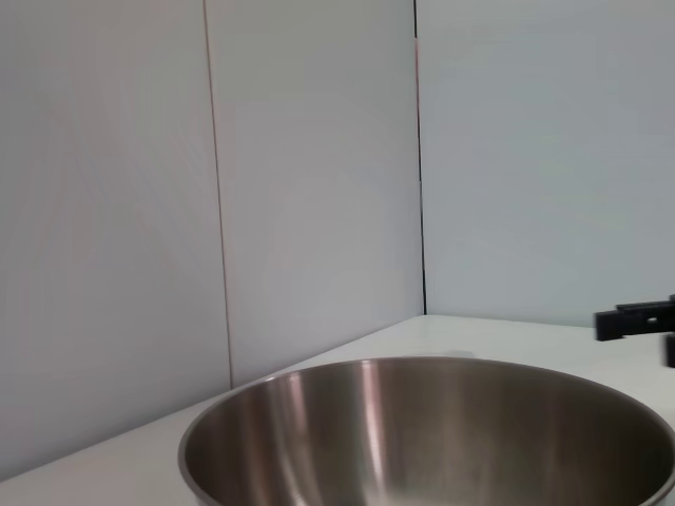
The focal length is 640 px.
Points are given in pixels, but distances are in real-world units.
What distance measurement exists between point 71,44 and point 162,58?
90 millimetres

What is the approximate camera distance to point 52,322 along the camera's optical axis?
1.682 ft

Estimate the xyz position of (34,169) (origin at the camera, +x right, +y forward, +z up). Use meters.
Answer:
(-0.227, 0.497, 0.067)

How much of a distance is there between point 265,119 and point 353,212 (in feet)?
0.614

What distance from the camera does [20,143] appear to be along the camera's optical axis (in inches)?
19.23

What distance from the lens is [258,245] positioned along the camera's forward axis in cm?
69.1

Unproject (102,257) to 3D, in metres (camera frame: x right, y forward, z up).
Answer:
(-0.192, 0.545, -0.002)

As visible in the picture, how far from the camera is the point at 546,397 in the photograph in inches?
14.24

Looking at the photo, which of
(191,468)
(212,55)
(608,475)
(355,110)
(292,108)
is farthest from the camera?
(355,110)

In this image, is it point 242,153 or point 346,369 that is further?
point 242,153

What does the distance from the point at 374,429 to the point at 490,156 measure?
1.856 ft

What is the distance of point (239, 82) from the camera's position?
0.662 meters

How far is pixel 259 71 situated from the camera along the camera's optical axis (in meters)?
0.685

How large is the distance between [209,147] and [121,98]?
102 millimetres

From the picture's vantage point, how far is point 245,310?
26.63 inches

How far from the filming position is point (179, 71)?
0.603m

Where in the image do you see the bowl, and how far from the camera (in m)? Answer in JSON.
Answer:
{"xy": [422, 432], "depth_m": 0.397}
